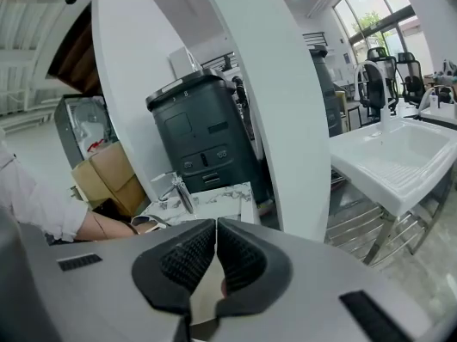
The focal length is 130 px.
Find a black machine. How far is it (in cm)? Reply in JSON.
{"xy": [205, 139], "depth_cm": 77.0}
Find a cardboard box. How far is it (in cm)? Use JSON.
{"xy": [109, 177], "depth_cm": 67.5}
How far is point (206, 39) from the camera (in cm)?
367.5
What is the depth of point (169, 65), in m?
1.588
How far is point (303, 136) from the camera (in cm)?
36.2
